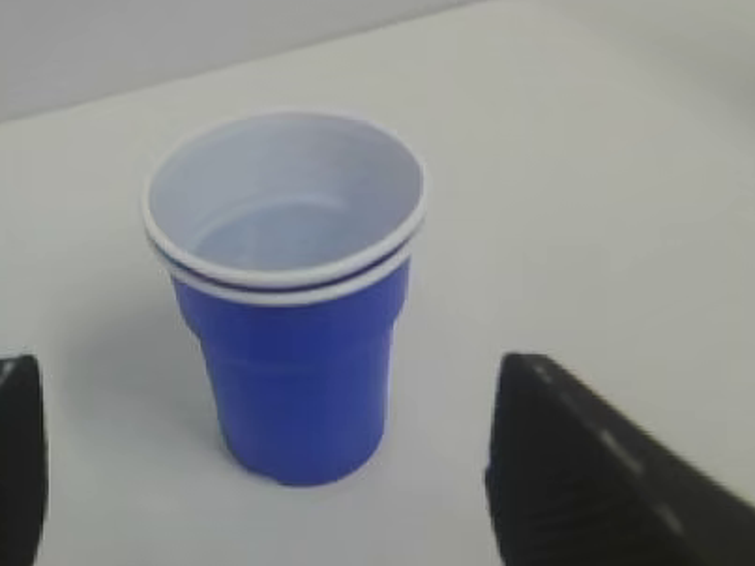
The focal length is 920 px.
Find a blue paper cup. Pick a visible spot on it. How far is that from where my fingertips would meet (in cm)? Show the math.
Where the fingertips would meet: at (264, 421), depth ~ 12.0 cm
Blue paper cup: at (281, 218), depth ~ 27.0 cm
Ahead = object depth - fingertip depth = 27.0 - 12.0 = 15.0 cm
Right of the fingertips ~ 0.8 cm
Down from the fingertips ~ -2.0 cm
Straight-line distance = sqrt(ahead**2 + right**2 + down**2) = sqrt(15.0**2 + 0.8**2 + (-2.0)**2) = 15.2 cm
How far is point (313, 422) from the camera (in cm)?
24.6
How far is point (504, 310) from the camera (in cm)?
31.7
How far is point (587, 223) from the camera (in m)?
0.35
